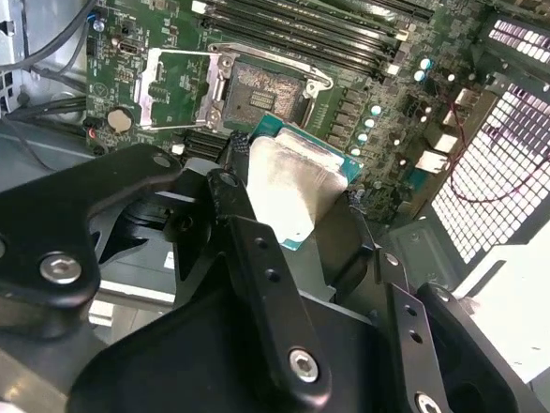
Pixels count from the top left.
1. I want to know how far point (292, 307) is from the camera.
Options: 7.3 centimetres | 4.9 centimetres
7.3 centimetres
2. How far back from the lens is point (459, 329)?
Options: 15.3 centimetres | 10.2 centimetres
10.2 centimetres
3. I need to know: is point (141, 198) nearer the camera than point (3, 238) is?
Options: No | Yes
No
